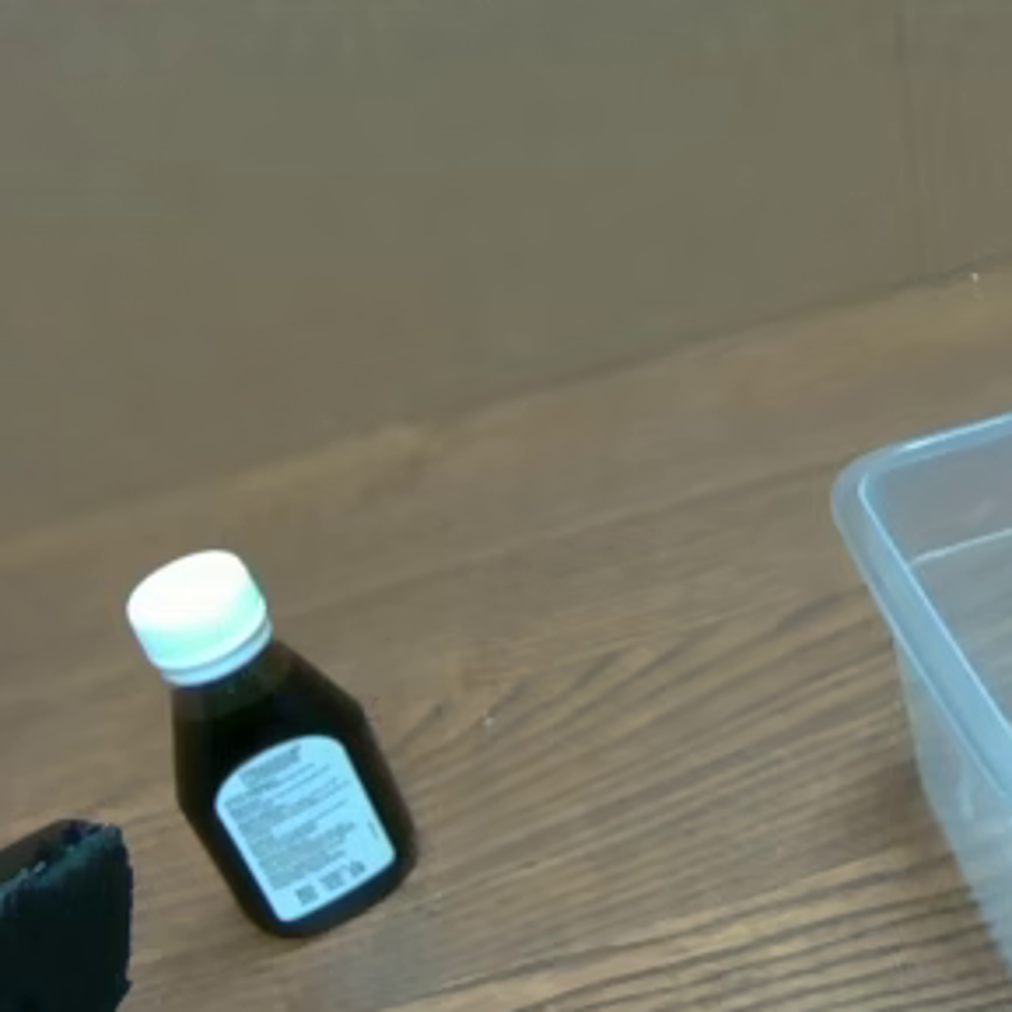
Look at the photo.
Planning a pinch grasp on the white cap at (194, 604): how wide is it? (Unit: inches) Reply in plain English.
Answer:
In reality, the white cap at (194, 604) is 1.2 in wide.
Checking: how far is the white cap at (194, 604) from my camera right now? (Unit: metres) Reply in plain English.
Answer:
The range from the camera to the white cap at (194, 604) is 0.276 m.
